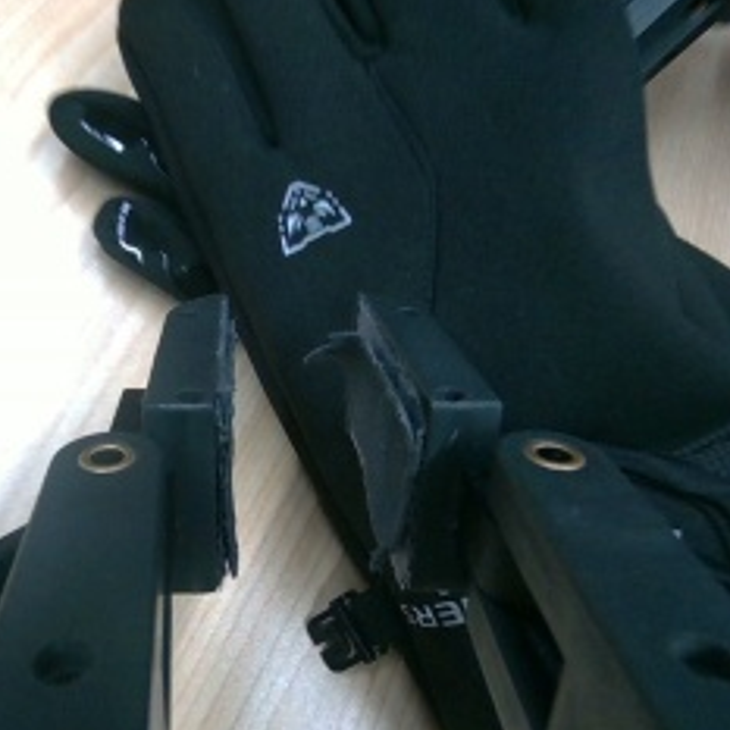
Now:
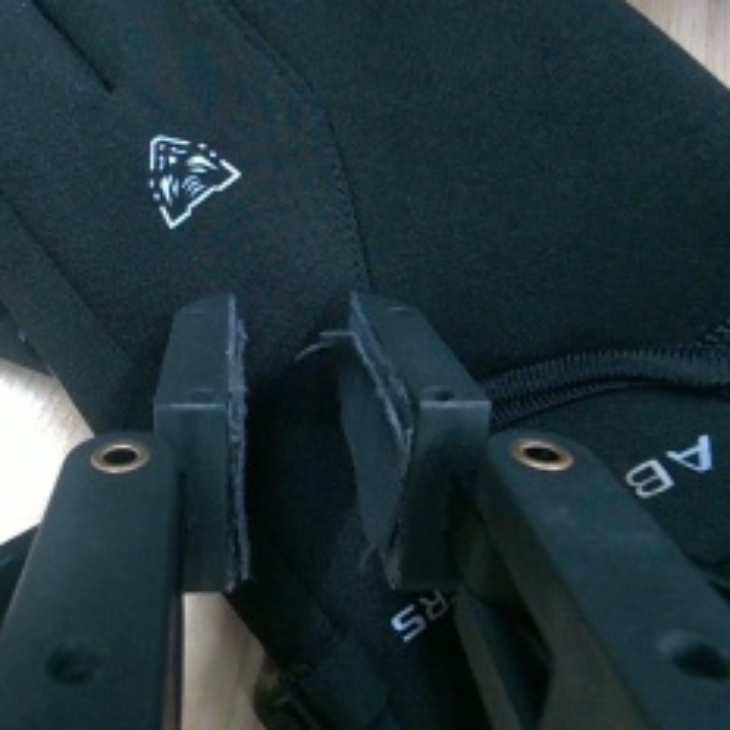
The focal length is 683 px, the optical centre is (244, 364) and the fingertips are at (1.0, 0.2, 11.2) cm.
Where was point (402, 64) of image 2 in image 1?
[512, 160]
